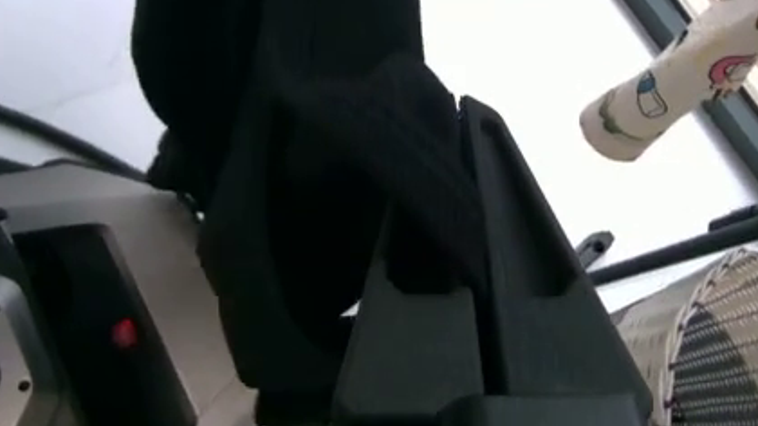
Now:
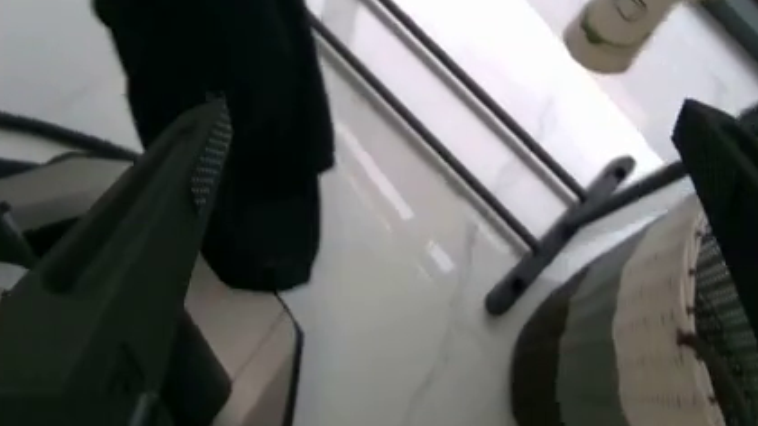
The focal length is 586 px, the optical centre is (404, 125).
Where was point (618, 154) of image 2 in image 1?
[598, 230]
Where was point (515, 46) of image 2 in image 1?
[513, 108]
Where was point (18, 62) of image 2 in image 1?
[20, 56]
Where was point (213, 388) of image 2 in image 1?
[180, 424]
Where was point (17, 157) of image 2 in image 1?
[8, 155]
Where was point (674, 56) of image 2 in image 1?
[661, 139]
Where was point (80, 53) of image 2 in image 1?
[84, 55]
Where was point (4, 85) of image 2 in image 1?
[2, 77]
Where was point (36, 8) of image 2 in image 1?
[47, 4]
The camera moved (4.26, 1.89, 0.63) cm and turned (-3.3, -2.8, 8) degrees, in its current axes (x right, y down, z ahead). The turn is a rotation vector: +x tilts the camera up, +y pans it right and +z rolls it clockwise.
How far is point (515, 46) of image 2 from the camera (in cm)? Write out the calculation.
In image 1: (513, 108)
Lens distortion: small
With the camera's turn undone = (513, 108) rotated by (3.3, 2.8, -8) degrees = (537, 57)
Disparity in x = 537 - 515 = 22 px
Pixels from centre = 537 - 404 = 133 px
Depth = (focal length · move right - pixels from centre · move ahead) / disparity = (586 · 4.26 - 133 · 0.63) / 22 = (2496.36 - 83.79) / 22 = 2412.57 / 22 = 109.7 cm
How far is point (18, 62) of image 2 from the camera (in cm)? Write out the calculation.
In image 1: (20, 56)
Lens distortion: small
With the camera's turn undone = (20, 56) rotated by (3.3, 2.8, -8) degrees = (50, 75)
Disparity in x = 50 - 18 = 32 px
Pixels from centre = 50 - 404 = -354 px
Depth = (focal length · move right - pixels from centre · move ahead) / disparity = (586 · 4.26 - (-354) · 0.63) / 32 = (2496.36 - (-223.02)) / 32 = 2719.38 / 32 = 85.0 cm
